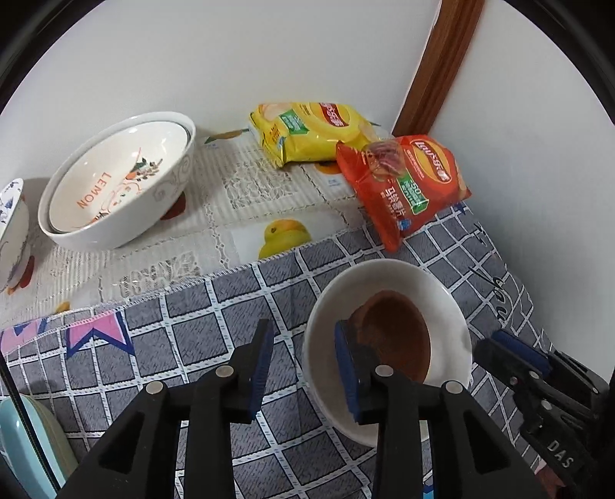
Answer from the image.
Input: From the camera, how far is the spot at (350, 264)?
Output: 21cm
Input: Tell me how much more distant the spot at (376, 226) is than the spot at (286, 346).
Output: 4cm
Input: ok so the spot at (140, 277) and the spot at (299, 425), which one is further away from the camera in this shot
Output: the spot at (140, 277)
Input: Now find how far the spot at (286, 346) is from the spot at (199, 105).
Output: 32cm
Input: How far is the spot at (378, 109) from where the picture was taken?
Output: 39cm
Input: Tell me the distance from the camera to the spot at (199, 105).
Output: 25cm
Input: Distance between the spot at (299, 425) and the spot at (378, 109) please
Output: 53cm
